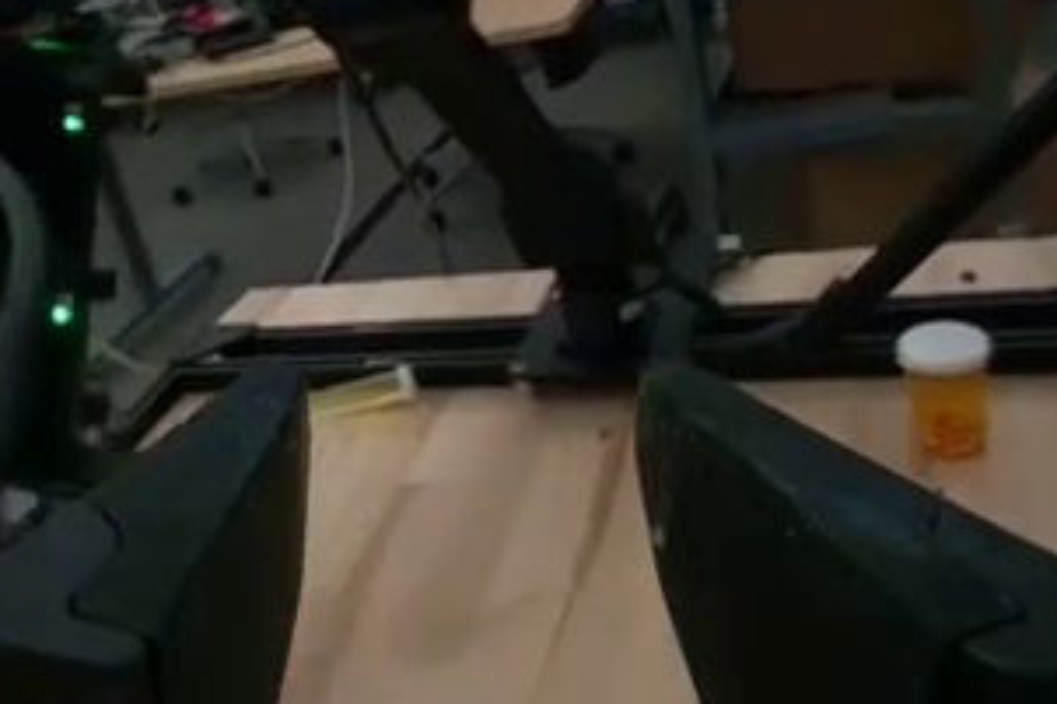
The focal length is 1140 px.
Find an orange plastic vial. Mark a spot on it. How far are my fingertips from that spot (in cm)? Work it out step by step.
Where the fingertips would meet: pixel (493, 421), depth ≈ 11.0 cm
Orange plastic vial: pixel (946, 348), depth ≈ 64.0 cm
Forward = object depth − fingertip depth = 64.0 − 11.0 = 53.0 cm
Right of the fingertips ≈ 30.7 cm
Down from the fingertips ≈ 5.2 cm
Distance = √(forward² + right² + down²) = √(53.0² + 30.7² + 5.2²) = 61.5 cm
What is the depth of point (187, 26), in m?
2.855
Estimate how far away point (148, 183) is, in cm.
433.5
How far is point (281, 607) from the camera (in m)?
0.090
